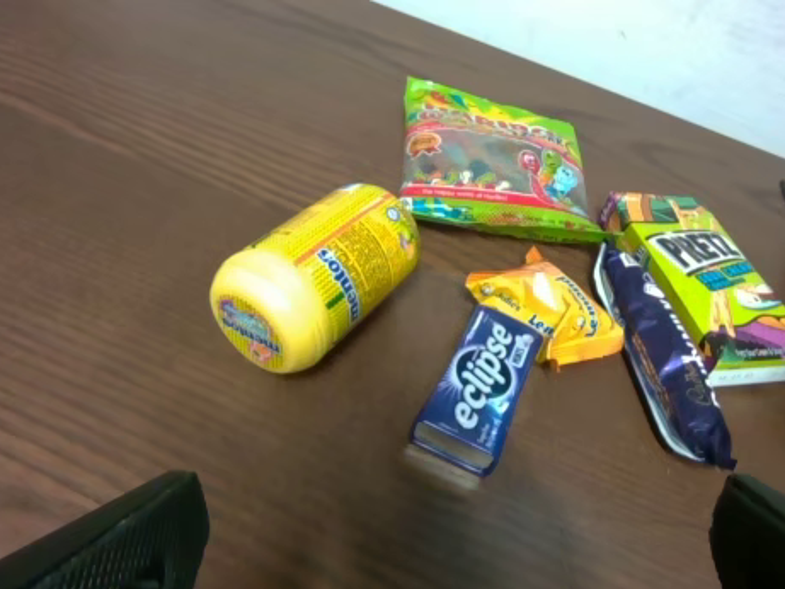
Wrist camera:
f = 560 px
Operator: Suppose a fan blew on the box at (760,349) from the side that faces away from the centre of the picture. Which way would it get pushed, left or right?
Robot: Left
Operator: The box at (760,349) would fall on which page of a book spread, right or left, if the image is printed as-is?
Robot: Right
